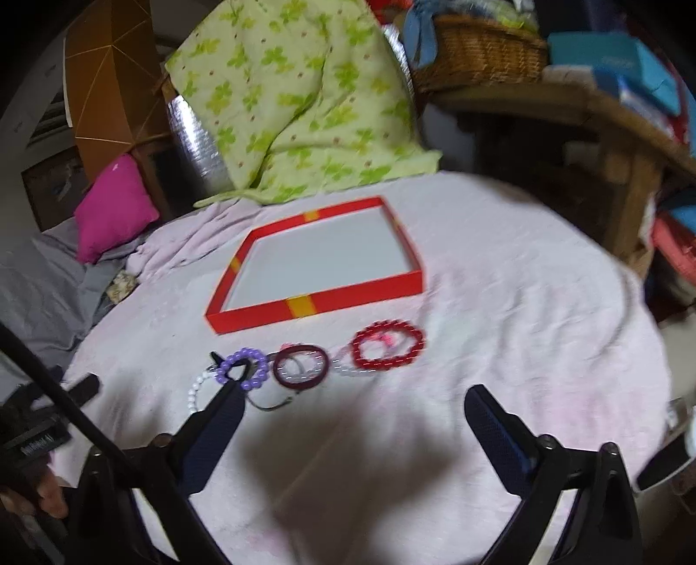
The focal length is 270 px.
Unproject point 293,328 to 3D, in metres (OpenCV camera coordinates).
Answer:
(-0.066, 0.025, 0.293)

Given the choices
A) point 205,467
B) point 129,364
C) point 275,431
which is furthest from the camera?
point 129,364

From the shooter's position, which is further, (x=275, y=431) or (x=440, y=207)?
(x=440, y=207)

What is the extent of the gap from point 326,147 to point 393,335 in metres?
0.779

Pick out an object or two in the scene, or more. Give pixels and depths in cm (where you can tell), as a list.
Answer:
- shallow red box (348, 299): 29.2 cm
- dark maroon ring (299, 383)

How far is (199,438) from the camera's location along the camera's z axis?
66 millimetres

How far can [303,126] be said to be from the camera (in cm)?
78.3

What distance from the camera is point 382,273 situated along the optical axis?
0.335 metres

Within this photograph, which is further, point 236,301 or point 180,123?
point 180,123

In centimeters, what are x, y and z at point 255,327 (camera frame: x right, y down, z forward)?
(-11.8, 2.6, 30.9)

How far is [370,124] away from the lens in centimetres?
76.0

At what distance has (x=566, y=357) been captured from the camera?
0.629ft

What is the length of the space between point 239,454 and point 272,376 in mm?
85

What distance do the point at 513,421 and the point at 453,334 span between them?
6.94 inches

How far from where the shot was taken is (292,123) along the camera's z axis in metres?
0.789

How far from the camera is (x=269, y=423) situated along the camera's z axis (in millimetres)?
210

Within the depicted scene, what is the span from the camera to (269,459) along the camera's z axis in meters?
0.185

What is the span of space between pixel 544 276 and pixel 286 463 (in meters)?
0.354
